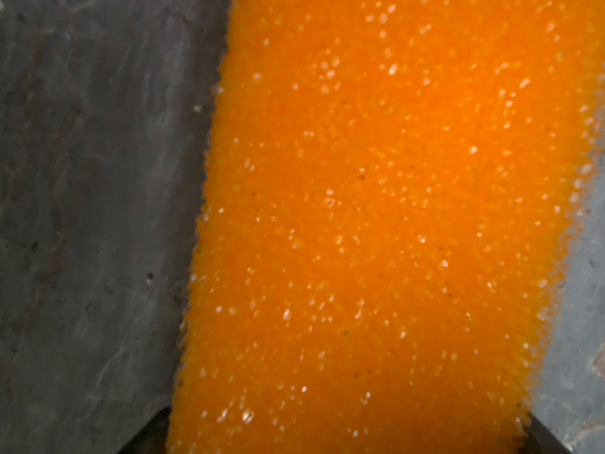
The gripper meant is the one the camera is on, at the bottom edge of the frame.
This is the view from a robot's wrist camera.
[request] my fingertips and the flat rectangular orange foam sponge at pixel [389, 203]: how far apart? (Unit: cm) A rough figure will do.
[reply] 6 cm
